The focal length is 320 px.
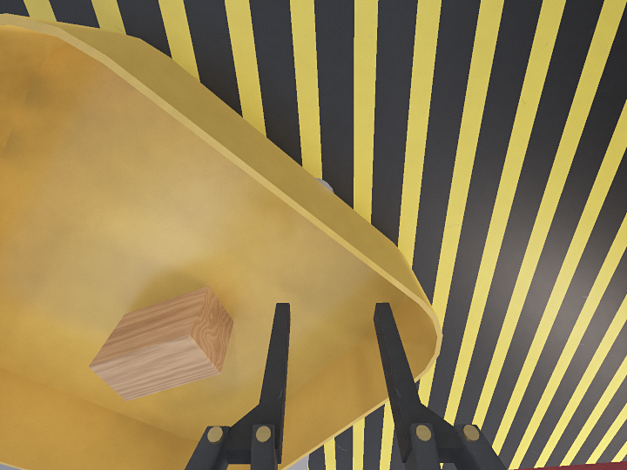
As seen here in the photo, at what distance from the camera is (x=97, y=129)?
0.15 meters

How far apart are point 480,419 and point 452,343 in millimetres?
104

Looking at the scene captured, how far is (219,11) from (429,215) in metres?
0.14

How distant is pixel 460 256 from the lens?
0.19 meters

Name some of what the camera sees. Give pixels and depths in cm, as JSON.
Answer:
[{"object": "bin", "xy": [164, 233], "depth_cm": 17.3}, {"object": "block", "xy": [165, 345], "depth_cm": 15.8}]

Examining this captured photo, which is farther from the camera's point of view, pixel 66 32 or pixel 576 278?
pixel 576 278

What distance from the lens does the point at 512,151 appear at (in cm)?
16.2

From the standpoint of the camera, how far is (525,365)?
24.3 centimetres

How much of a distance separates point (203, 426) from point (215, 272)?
0.514 ft

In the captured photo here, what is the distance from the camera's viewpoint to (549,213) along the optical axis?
180 millimetres

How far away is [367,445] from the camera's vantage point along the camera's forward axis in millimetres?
288

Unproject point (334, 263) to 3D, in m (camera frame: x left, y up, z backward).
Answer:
(-0.013, -0.017, -0.187)

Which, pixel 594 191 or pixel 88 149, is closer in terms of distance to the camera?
pixel 88 149

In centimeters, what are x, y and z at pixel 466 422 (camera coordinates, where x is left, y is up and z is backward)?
(-13.3, -16.4, -27.7)

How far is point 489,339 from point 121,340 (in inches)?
9.39

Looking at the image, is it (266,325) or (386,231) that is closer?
(386,231)

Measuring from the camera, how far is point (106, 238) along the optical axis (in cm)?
17.3

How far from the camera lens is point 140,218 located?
168 mm
